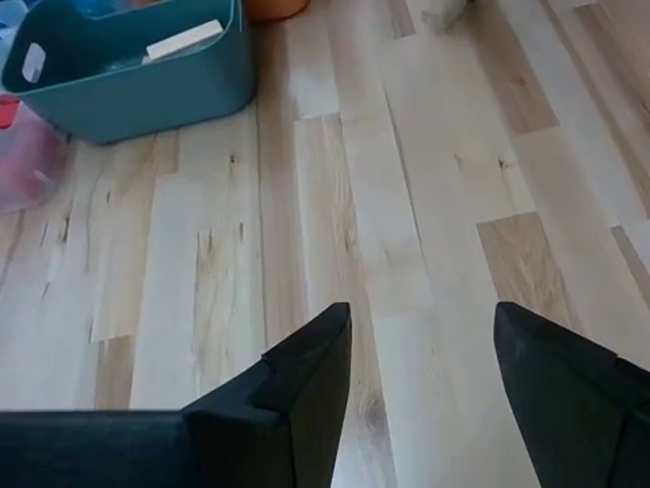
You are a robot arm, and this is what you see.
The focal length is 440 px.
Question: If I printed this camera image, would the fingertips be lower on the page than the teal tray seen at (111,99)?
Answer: Yes.

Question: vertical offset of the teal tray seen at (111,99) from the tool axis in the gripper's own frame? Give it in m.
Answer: The gripper should go 0.048 meters up.

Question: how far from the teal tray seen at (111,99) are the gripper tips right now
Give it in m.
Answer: 0.383 meters in a straight line.

